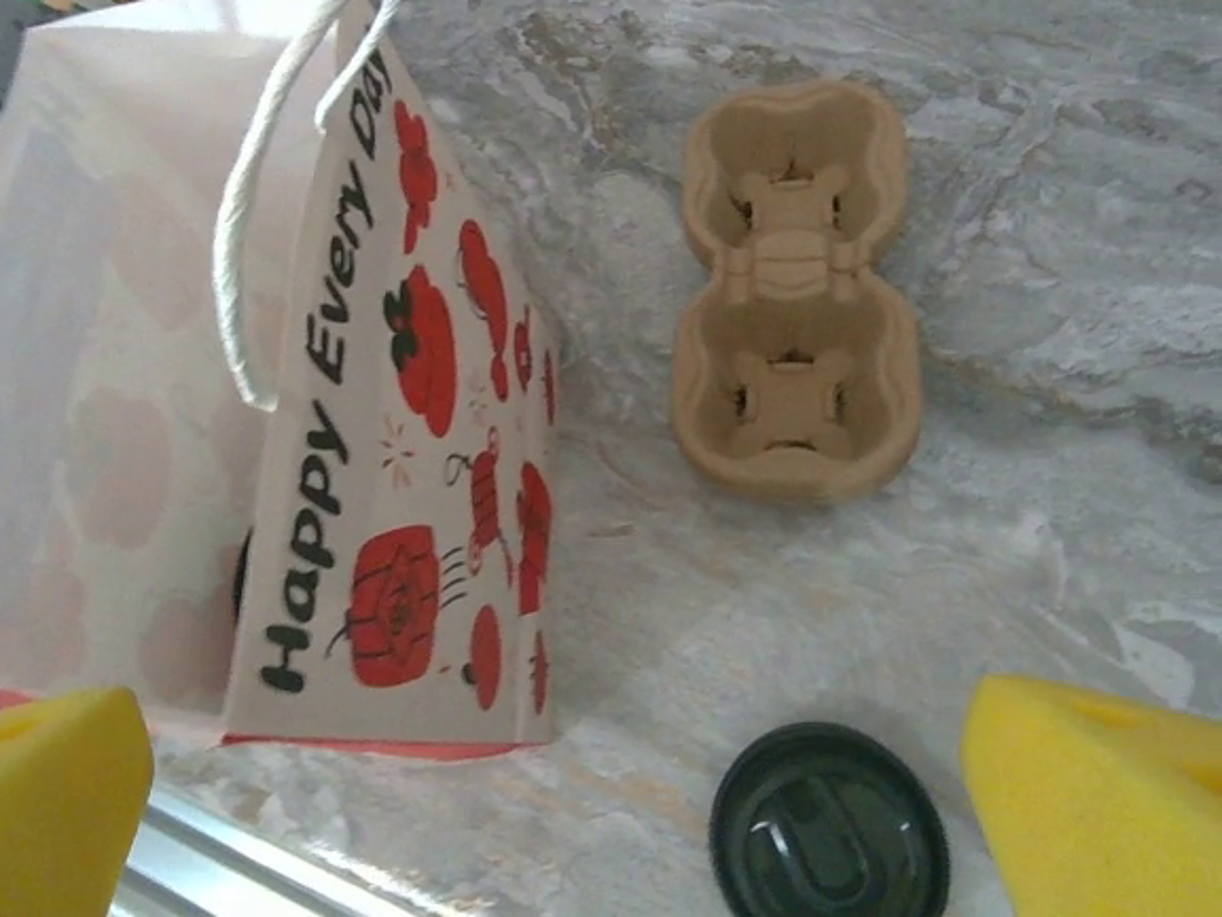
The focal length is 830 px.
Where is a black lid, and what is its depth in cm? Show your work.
Position in the image: (824, 826)
Opposite edges: (712, 819), (939, 819)
Span in pixels = 939 - 712 = 227 px
Actual span ~ 8.5 cm
Depth = focal length * actual span / span in pixels = 830 * 8.5 / 227 = 31.1 cm
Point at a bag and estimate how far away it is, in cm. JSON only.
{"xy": [75, 473], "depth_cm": 26.7}
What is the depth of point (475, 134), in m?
0.552
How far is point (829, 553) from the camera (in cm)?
39.0
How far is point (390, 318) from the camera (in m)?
0.246
